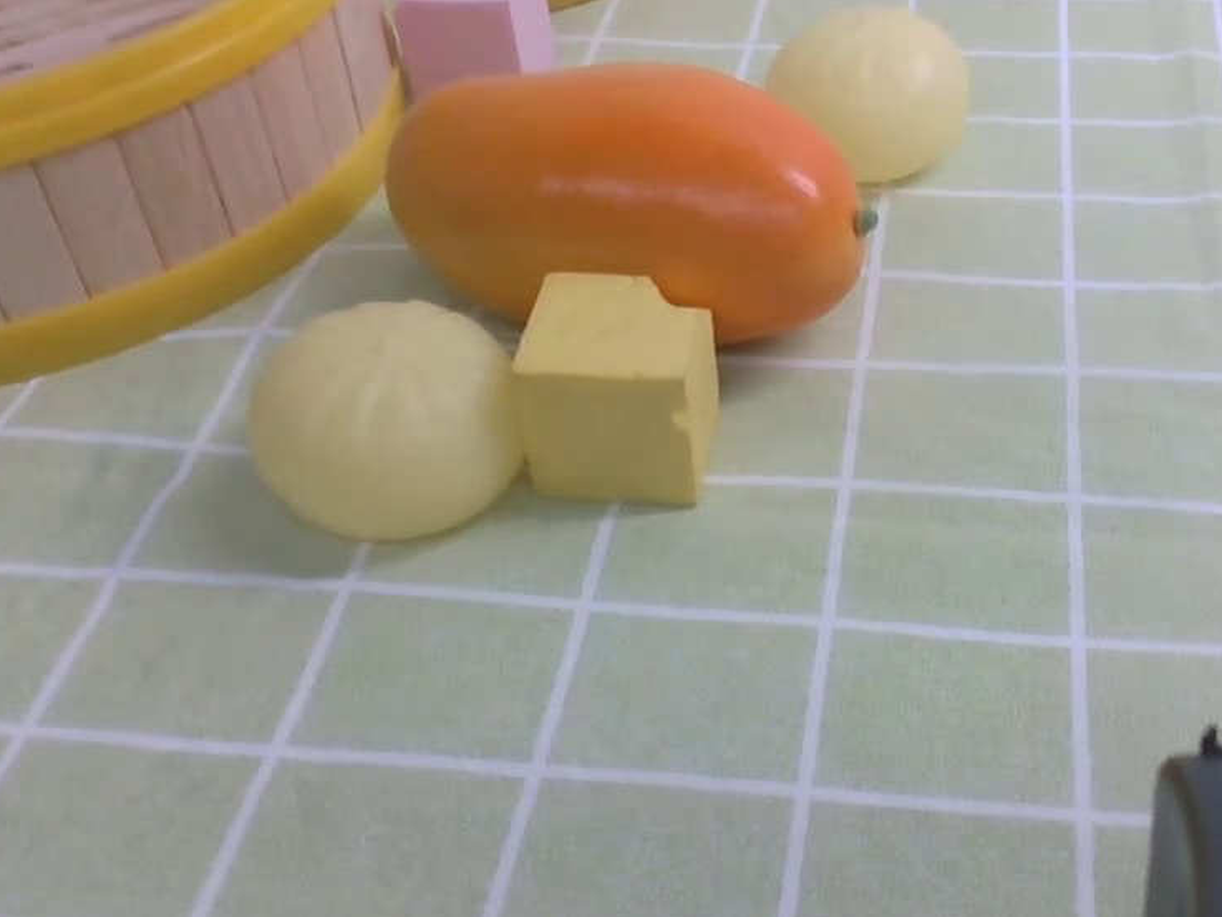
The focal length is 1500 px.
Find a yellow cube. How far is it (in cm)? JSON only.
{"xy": [612, 362], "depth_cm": 28.7}
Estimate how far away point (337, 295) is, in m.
0.365
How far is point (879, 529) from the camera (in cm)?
29.9
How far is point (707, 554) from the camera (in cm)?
29.6
